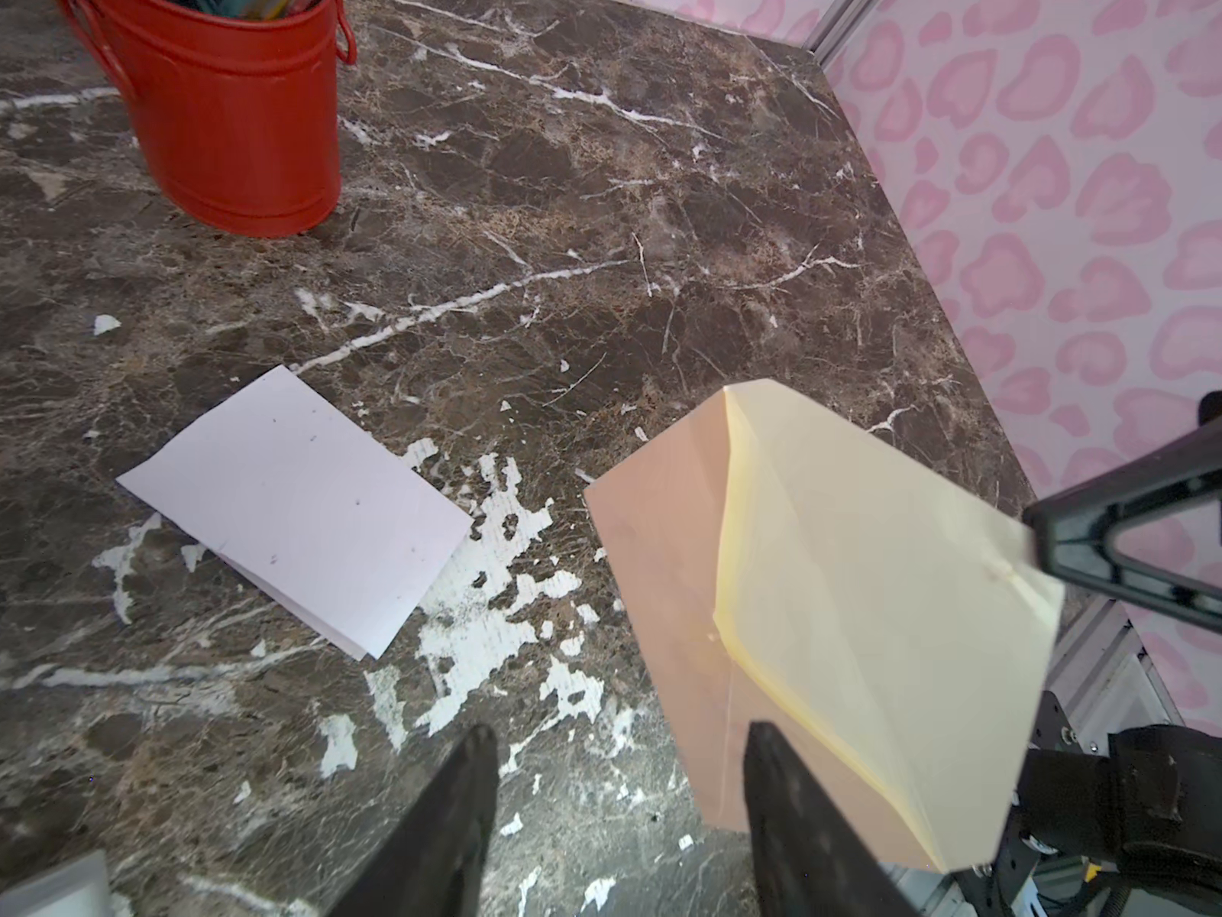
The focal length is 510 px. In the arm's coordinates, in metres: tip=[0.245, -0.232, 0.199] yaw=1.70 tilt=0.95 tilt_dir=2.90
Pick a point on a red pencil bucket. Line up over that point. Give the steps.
Red pencil bucket: at (229, 93)
Spot straight below the gripper: (439, 716)
Offset right in the image: about -0.126 m
Offset up in the image: about 0.226 m
Image right, in the arm's axes = (cos(yaw), sin(yaw)) = (cos(1.70), sin(1.70)) = (-0.129, 0.992)
Image up, in the arm's axes = (-sin(yaw), cos(yaw)) = (-0.992, -0.129)
Move = offset right * image right + offset up * image up = -0.126 * (-0.129, 0.992) + 0.226 * (-0.992, -0.129) = (-0.208, -0.154) m
New position = tip + move = (0.245, -0.232) + (-0.208, -0.154) = (0.037, -0.386) m
Length of the move = sqrt((-0.208)^2 + (-0.154)^2) = 0.259 m
Lined up already (within 0.02 m)? 0.259 >= 0.02, so no
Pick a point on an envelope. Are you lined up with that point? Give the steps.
Envelope: at (886, 587)
Spot straight below the gripper: (439, 716)
Offset right in the image: about 0.079 m
Offset up in the image: about 0.032 m
Image right, in the arm's axes = (cos(yaw), sin(yaw)) = (cos(1.70), sin(1.70)) = (-0.129, 0.992)
Image up, in the arm's axes = (-sin(yaw), cos(yaw)) = (-0.992, -0.129)
Move = offset right * image right + offset up * image up = 0.079 * (-0.129, 0.992) + 0.032 * (-0.992, -0.129) = (-0.042, 0.074) m
New position = tip + move = (0.245, -0.232) + (-0.042, 0.074) = (0.203, -0.158) m
Length of the move = sqrt((-0.042)^2 + 0.074^2) = 0.085 m
Lined up (within 0.02 m)? 0.085 >= 0.02, so no
